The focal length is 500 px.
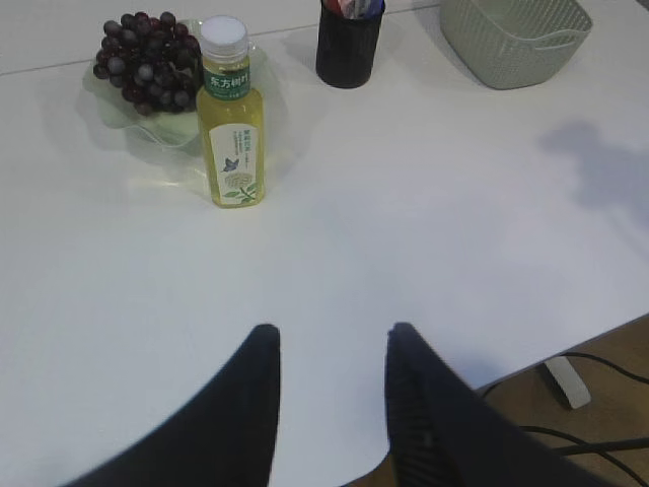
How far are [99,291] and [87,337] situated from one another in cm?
4.7

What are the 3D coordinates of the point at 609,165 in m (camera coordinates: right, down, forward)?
(0.370, -0.080, 0.655)

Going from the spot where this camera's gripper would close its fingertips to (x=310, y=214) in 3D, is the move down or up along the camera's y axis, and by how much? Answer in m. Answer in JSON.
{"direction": "up", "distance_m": 0.046}

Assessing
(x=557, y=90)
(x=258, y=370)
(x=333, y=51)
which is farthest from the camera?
(x=557, y=90)

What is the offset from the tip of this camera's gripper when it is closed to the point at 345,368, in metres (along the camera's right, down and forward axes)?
(0.016, 0.100, 0.343)

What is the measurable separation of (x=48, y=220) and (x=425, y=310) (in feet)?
1.326

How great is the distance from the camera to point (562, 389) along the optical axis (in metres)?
1.203

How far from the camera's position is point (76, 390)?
43.2 centimetres

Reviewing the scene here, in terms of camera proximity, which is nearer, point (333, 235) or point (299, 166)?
point (333, 235)

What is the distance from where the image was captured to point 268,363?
98mm

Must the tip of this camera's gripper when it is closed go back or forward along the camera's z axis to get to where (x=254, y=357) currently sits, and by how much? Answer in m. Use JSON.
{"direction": "back", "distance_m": 0.022}

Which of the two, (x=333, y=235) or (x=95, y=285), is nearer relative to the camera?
(x=95, y=285)

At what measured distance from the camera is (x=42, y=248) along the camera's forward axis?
51.0cm

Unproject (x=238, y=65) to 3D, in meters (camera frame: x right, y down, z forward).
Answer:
(-0.073, -0.137, 0.424)

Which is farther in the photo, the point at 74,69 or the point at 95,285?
the point at 74,69

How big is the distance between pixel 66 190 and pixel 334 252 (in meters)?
0.303

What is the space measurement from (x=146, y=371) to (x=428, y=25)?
0.663 m

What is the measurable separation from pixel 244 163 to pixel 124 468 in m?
0.453

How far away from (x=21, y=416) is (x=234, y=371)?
16.51 inches

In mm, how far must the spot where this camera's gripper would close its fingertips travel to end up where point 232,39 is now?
351

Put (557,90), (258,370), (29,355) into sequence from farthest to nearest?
(557,90) > (29,355) > (258,370)

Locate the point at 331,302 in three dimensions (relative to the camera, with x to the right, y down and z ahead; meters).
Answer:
(0.006, 0.076, 0.501)

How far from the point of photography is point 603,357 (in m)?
1.298

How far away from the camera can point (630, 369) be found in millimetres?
1285

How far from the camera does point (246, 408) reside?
0.081 meters

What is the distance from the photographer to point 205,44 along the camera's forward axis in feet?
1.351

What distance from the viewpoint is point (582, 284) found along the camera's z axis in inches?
21.44
